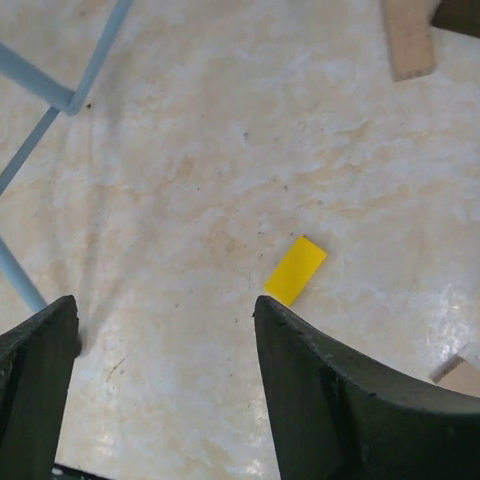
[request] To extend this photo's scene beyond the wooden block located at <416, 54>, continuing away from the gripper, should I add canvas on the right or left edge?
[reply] right
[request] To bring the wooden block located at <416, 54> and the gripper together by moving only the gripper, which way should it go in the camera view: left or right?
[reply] right
